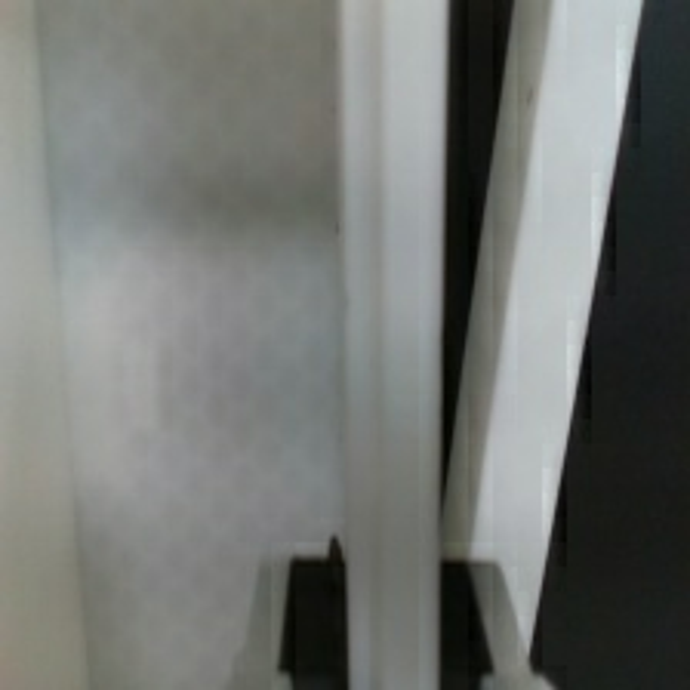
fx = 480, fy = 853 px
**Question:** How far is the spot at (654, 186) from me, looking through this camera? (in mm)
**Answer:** 146 mm

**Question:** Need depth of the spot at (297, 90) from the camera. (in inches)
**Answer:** 4.9 in

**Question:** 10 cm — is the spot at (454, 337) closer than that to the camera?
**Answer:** no

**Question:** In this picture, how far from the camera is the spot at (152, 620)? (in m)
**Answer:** 0.147 m

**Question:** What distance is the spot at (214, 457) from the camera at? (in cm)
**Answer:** 13.9 cm

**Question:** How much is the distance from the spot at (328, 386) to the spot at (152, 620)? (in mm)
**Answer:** 68 mm

